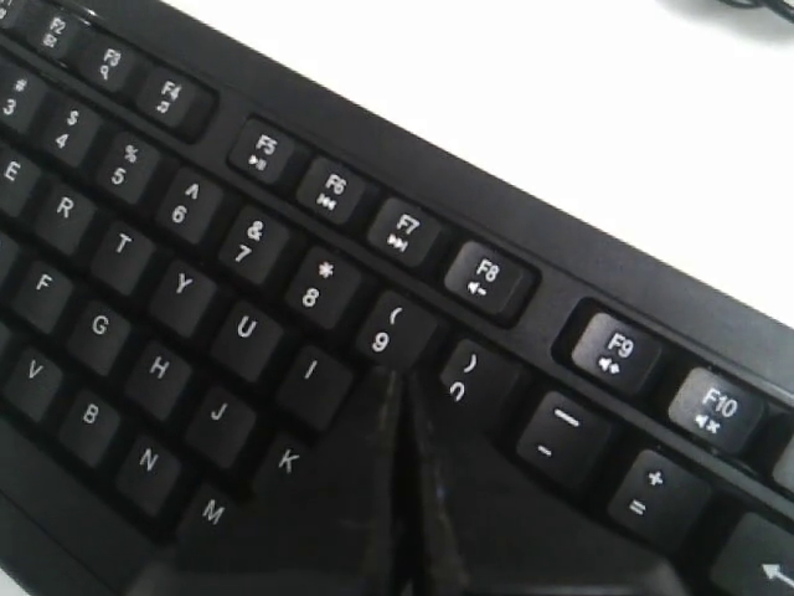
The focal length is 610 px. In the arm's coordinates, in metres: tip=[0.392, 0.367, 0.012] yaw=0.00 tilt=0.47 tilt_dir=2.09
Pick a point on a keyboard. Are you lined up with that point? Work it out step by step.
Keyboard: pixel (227, 241)
Going straight down, the gripper lands at: (410, 438)
Error right in the picture ≈ -0.043 m
Error up in the picture ≈ 0.041 m
Picture right, in the arm's axes = (cos(yaw), sin(yaw)) = (cos(0.00), sin(0.00)) = (1.000, 0.000)
Picture up, in the arm's axes = (-sin(yaw), cos(yaw)) = (0.000, 1.000)
Move = error right × picture right + error up × picture up = -0.043 × (1.000, 0.000) + 0.041 × (0.000, 1.000) = (-0.043, 0.041) m
Goal = tip + move = (0.392, 0.367) + (-0.043, 0.041) = (0.349, 0.408) m
Distance to move = √((-0.043)² + 0.041²) = 0.059 m
Lined up (within 0.02 m)? 0.059 ≥ 0.02, so no
